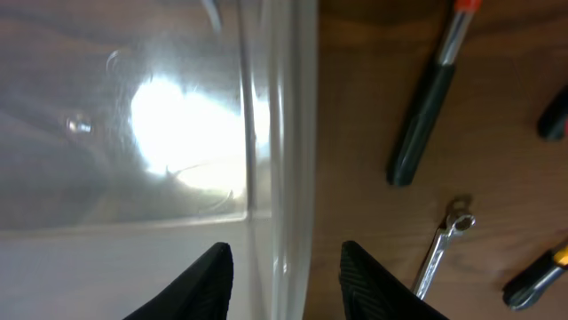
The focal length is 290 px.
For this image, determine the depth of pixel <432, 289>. The camera is separated from pixel <432, 289> by 0.300 metres.
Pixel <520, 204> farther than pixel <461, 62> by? How much farther pixel <520, 204> is than pixel <461, 62> from the camera: 0.077 metres.
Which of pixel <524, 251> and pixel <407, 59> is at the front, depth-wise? Out of pixel <524, 251> and pixel <407, 59>, closest to the camera is pixel <407, 59>.
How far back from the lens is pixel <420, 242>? The image puts pixel <420, 242> at a depth of 0.247 metres.
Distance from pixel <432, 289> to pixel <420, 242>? Pixel <420, 242> and pixel <432, 289> are 0.093 metres apart.
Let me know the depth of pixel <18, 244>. As far as I can tell, pixel <18, 244> is 0.197 metres from the camera.
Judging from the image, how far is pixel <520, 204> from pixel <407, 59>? distance from pixel <520, 204> to pixel <407, 59> is roughly 0.175 metres
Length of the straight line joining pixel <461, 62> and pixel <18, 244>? The vector from pixel <461, 62> to pixel <18, 244> has a length of 0.303 metres.
